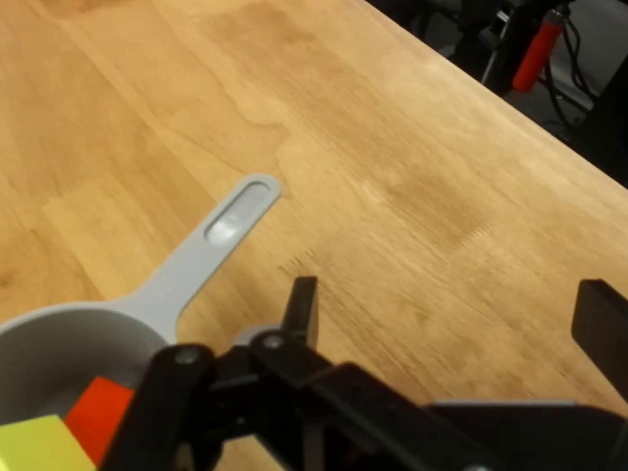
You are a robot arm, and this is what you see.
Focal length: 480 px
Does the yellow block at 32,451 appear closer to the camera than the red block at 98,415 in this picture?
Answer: yep
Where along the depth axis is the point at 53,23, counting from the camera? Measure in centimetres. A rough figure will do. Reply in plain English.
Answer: In camera coordinates, the point at 53,23 has a depth of 37 centimetres.
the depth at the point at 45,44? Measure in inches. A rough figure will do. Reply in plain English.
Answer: Measured from the camera, the point at 45,44 is 14 inches away.
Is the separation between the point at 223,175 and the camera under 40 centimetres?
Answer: yep
